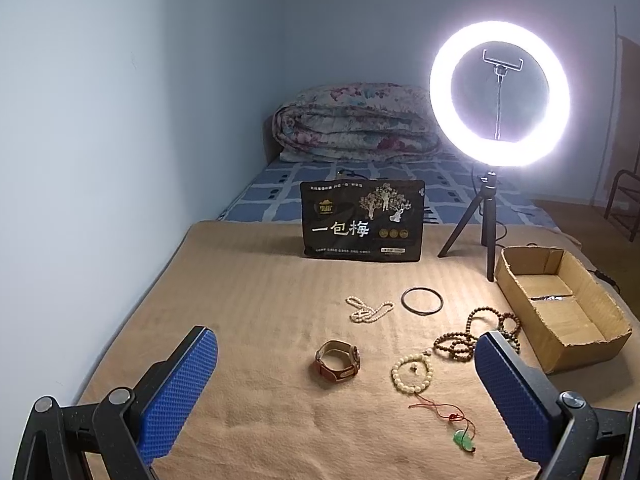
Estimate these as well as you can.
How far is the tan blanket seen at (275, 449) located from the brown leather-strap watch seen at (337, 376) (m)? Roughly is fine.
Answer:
around 0.13 m
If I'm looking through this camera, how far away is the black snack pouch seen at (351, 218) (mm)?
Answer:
around 618 mm
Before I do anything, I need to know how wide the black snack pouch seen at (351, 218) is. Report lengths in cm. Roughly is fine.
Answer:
around 16 cm
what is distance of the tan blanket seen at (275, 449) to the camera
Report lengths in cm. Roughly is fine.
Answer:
around 30 cm
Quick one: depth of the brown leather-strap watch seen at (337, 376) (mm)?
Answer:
around 386 mm
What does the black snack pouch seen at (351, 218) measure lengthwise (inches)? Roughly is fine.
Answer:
around 9 in
